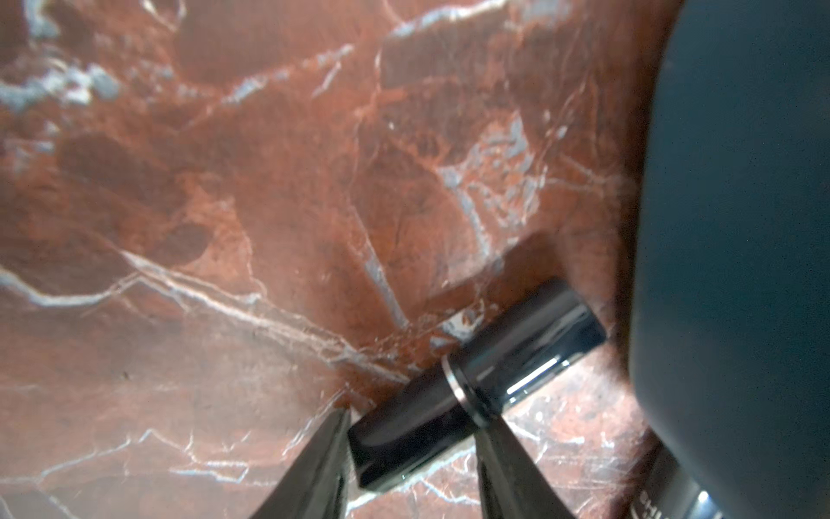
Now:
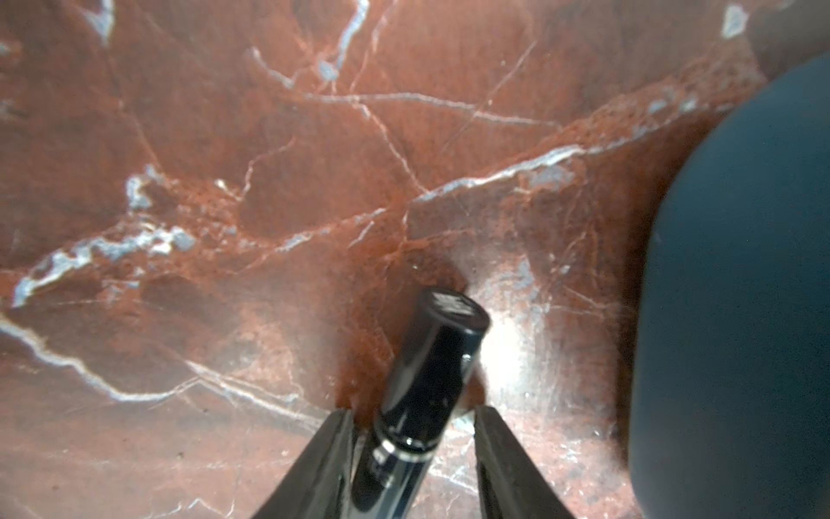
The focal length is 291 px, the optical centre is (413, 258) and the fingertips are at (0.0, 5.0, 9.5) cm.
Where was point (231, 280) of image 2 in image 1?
[171, 142]
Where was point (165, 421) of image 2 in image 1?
[102, 331]
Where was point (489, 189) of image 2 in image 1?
[475, 23]
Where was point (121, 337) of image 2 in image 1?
[36, 220]
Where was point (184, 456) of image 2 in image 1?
[129, 376]
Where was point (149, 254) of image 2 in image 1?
[63, 103]
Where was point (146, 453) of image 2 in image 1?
[82, 373]
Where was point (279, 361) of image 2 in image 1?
[235, 251]
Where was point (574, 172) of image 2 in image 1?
[572, 3]
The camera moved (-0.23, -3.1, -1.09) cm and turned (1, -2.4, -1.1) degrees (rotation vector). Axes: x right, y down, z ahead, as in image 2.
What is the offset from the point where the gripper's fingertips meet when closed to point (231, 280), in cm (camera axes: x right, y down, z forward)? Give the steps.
In image 1: (171, 142)
Lens distortion: small
Without the rotation = (171, 142) rotated by (-1, 2.4, 1.1) degrees = (195, 147)
Parallax in y = 147 − 280 = -133 px
Pixels from centre = 147 − 258 = -111 px
Depth = (focal length × move down − pixels from centre × move ahead) ÷ parallax = (291 × (-3.1) − (-111) × (-1.09)) ÷ (-133) = (-902.1 − 120.99) ÷ (-133) = -1023.09 ÷ (-133) = 7.7 cm
Right of the camera = (x − centre x) × depth ÷ focal length = (231 − 413) × 7.7 ÷ 291 = -4.8 cm
Down from the camera = (y − centre y) × depth ÷ focal length = (280 − 258) × 7.7 ÷ 291 = 0.6 cm
From the fingertips = (right, down, depth) − fingertips = (-4.8, 0.6, 7.7) − (0.0, 5.0, 9.5) = (-4.8, -4.4, -1.8) cm
If I closed now, would that point be between the fingertips? no
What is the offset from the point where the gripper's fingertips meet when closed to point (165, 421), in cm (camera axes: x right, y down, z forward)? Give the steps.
In image 1: (102, 331)
Lens distortion: small
Without the rotation = (102, 331) rotated by (-1, 2.4, 1.1) degrees = (124, 328)
Parallax in y = 328 − 421 = -93 px
Pixels from centre = 328 − 258 = 70 px
Depth = (focal length × move down − pixels from centre × move ahead) ÷ parallax = (291 × (-3.1) − 70 × (-1.09)) ÷ (-93) = (-902.1 − (-76.3)) ÷ (-93) = -825.8 ÷ (-93) = 8.9 cm
Right of the camera ≈ -7.6 cm
Down from the camera ≈ 4.7 cm
From the fingertips = (right, down, depth) − fingertips = (-7.6, 4.7, 8.9) − (0.0, 5.0, 9.5) = (-7.6, -0.3, -0.6) cm
If I closed now, would that point be between the fingertips? no
